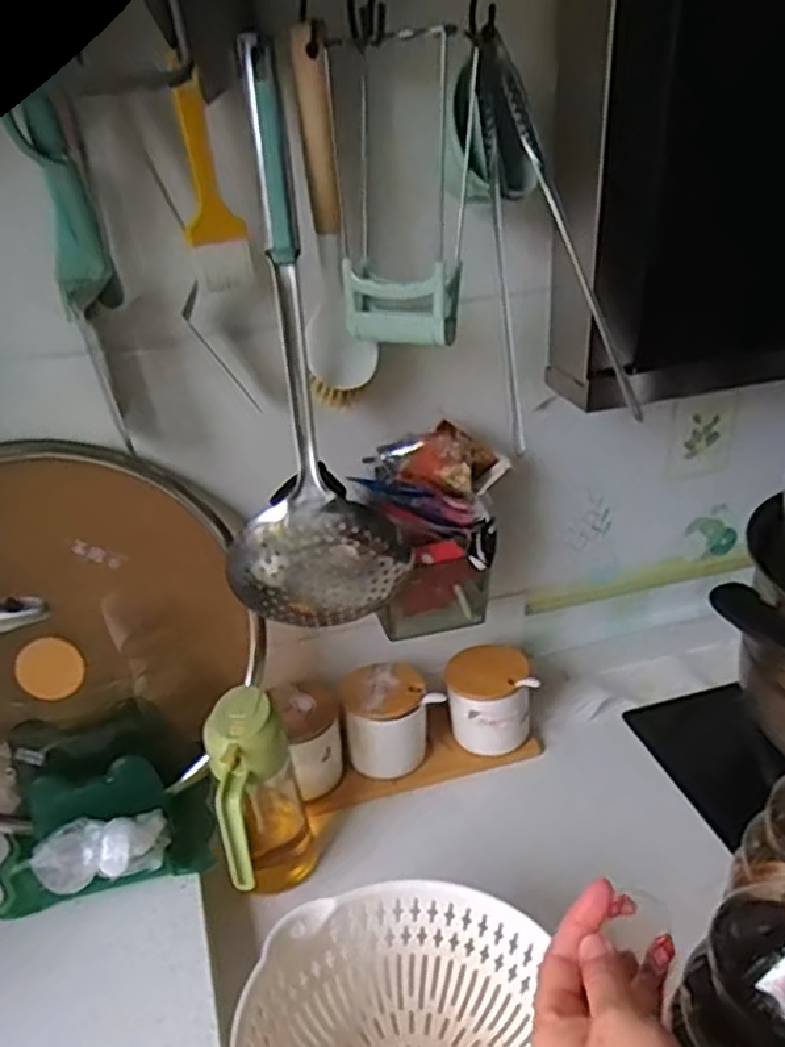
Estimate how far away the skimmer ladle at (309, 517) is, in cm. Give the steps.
Opposite edges: (269, 39), (269, 620)
True size ≈ 42.1 cm
Apparent size = 620 - 39 = 581 px
Focal length ≈ 840 px
Depth = focal length × true size / apparent size = 840 × 42.1 / 581 = 60.9 cm
